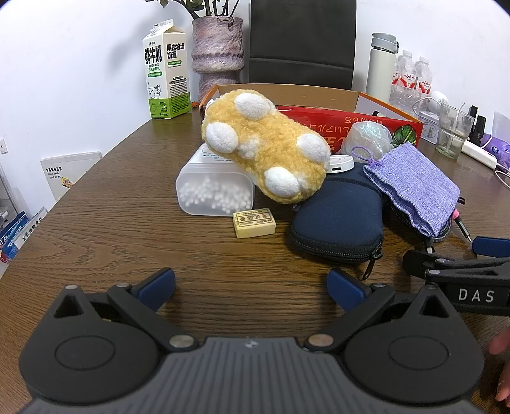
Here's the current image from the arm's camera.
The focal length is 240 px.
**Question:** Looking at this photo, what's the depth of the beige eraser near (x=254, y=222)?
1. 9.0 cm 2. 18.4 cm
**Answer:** 2

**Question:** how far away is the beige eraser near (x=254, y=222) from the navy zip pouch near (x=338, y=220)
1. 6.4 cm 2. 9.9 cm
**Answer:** 1

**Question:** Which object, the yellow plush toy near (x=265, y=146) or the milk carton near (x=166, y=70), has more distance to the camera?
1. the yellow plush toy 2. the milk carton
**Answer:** 2

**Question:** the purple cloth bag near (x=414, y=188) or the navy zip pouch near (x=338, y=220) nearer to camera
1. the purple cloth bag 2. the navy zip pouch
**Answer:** 2

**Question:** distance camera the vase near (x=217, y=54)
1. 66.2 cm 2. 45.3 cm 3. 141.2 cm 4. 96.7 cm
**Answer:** 2

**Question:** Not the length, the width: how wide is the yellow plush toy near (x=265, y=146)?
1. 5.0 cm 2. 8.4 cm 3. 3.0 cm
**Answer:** 1

